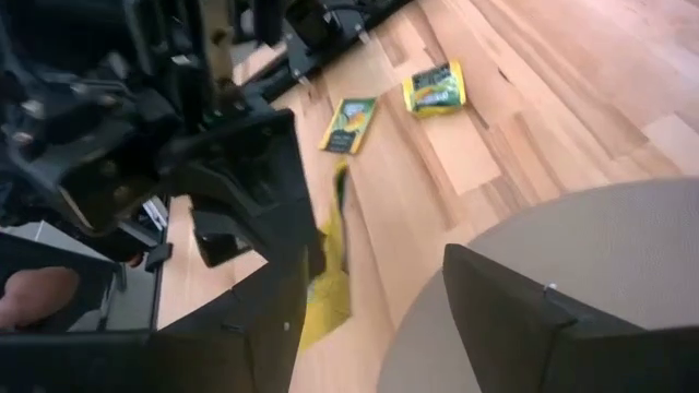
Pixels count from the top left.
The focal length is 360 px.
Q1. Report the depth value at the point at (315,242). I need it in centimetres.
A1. Around 16.2cm.

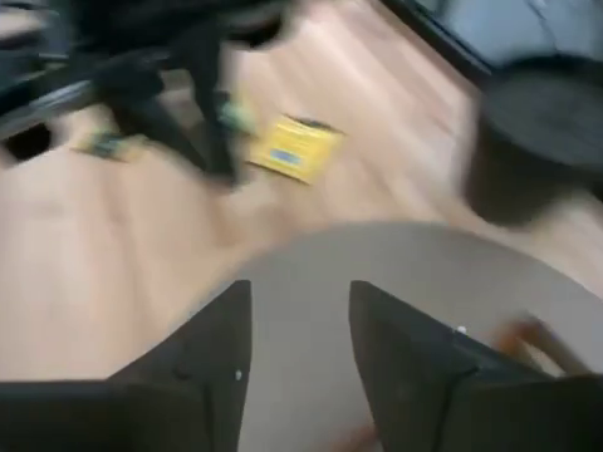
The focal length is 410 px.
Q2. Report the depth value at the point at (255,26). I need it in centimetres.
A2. Around 23.3cm.

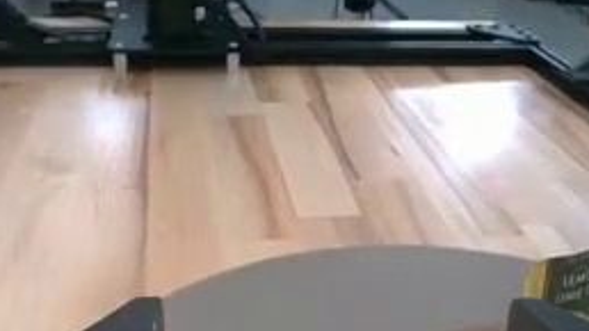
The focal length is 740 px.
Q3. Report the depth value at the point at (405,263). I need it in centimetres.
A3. Around 42.2cm.

